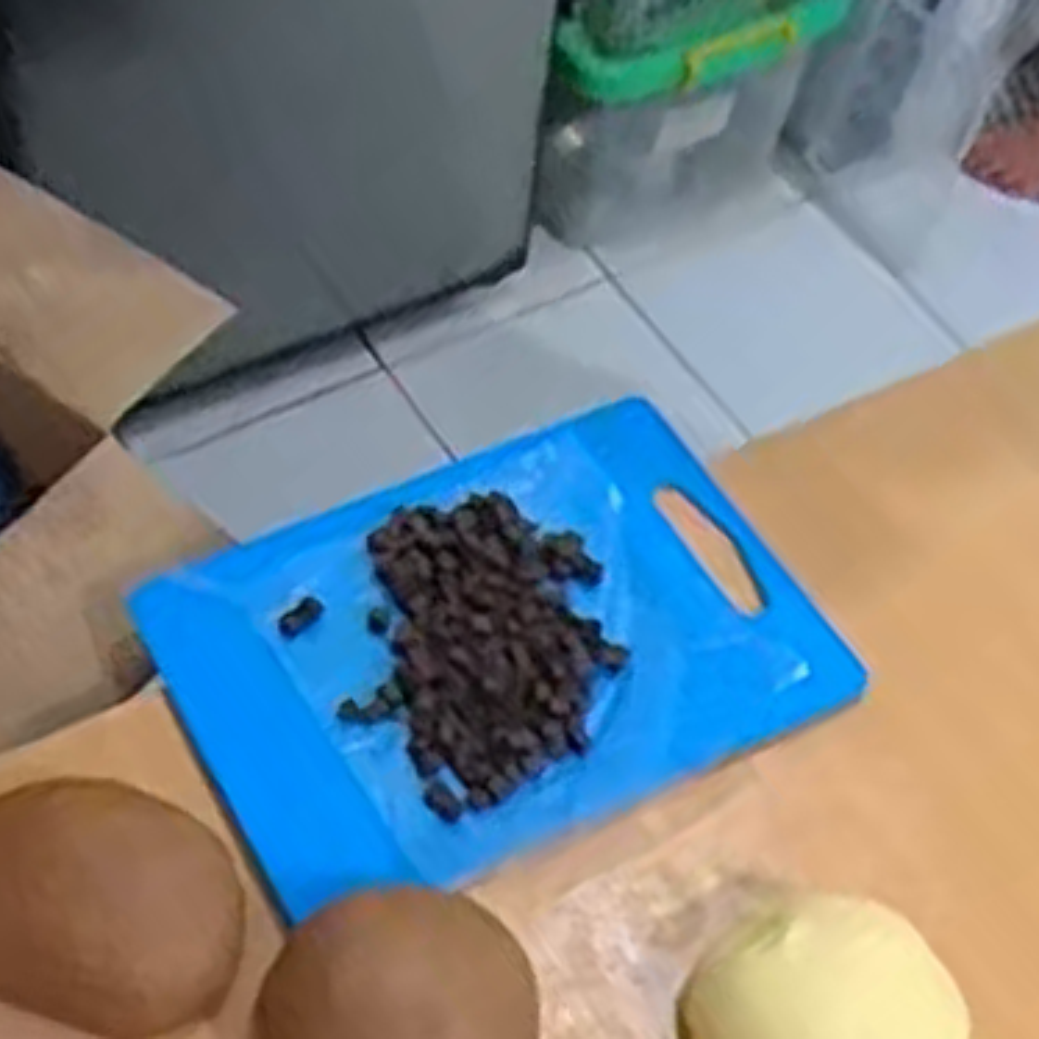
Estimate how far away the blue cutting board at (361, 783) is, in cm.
79.5
